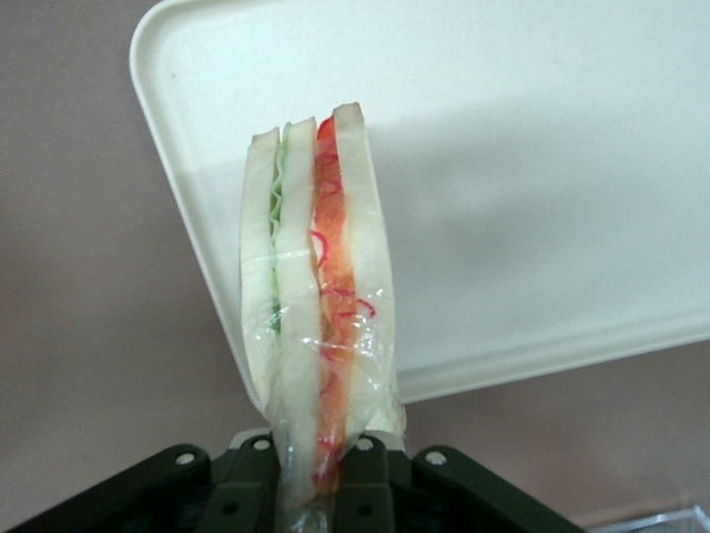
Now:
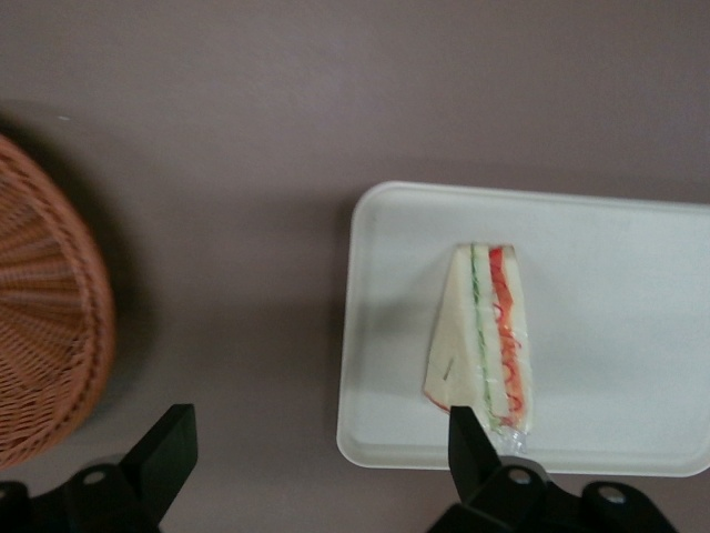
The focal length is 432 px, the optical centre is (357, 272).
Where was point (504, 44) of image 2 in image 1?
out of view
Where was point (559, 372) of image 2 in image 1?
[526, 231]
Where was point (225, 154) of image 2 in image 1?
out of view
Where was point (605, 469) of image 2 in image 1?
[629, 346]
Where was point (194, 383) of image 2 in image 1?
[51, 375]
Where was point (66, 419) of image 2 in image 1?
out of view
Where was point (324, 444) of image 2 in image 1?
[247, 408]
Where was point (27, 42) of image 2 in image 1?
out of view
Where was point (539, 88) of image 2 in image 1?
out of view
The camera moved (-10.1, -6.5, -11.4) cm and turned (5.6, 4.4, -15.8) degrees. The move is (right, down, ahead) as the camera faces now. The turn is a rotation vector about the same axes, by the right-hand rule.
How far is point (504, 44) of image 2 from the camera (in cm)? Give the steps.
Match in image 1: out of view, so can't triangulate
Depth ≈ 31.6 cm
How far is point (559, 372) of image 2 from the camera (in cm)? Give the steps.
Match in image 1: (526, 231)
Lens distortion: small
Without the rotation = (526, 231) rotated by (-5.6, -4.4, 15.8) degrees = (488, 315)
Shift in x = 488 - 559 = -71 px
Pixels from centre = 488 - 357 = 131 px
Depth = (focal length * move right - pixels from centre * move ahead) / shift = (432 * (-10.1) - 131 * (-11.4)) / (-71) = (-4363.2 - (-1493.4)) / (-71) = -2869.8 / (-71) = 40.4 cm
